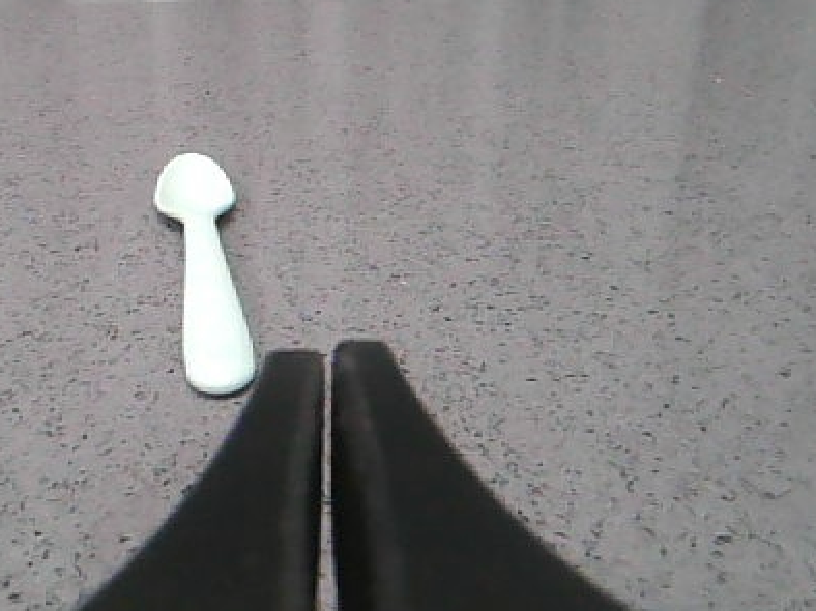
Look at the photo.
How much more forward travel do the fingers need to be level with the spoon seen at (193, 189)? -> Looks like 28.9 cm.
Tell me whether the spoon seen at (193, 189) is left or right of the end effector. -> Left, as far as I can tell.
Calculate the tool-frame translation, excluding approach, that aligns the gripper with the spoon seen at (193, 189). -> It's 4.7 cm to the left and 9.8 cm down.
